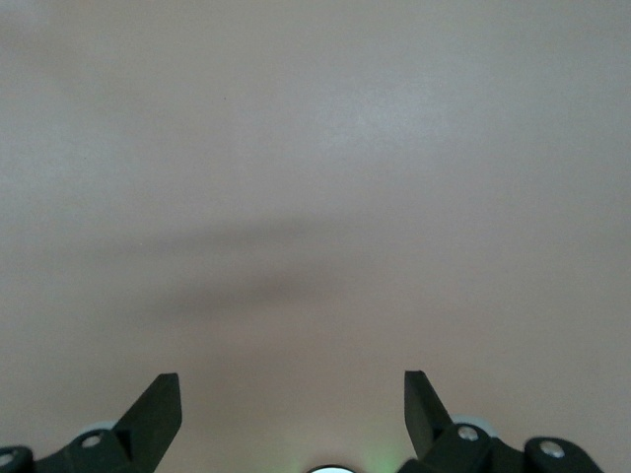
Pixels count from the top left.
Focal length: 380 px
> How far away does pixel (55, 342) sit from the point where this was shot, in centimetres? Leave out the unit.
67.5
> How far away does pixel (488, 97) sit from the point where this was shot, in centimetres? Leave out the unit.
57.5
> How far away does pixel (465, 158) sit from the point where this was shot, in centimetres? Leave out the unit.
59.4
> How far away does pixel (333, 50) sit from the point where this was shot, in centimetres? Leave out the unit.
57.0
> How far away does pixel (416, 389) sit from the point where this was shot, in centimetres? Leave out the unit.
13.2
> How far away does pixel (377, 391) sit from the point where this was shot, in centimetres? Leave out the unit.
67.8
